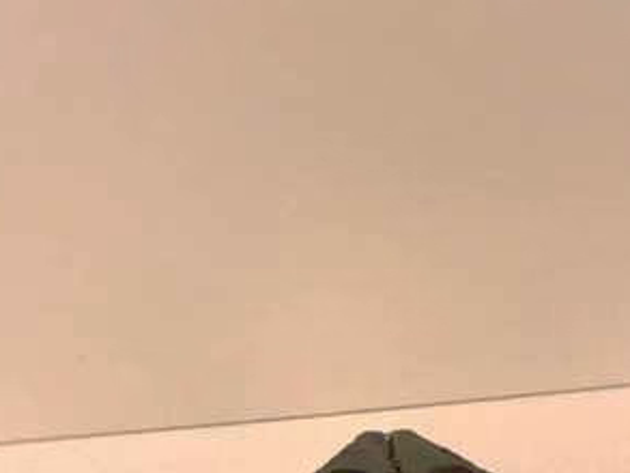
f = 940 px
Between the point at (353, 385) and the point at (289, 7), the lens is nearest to the point at (289, 7).
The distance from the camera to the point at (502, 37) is 57.7 cm.
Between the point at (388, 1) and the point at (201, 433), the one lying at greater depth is the point at (201, 433).
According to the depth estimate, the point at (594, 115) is 60.7 cm from the camera.
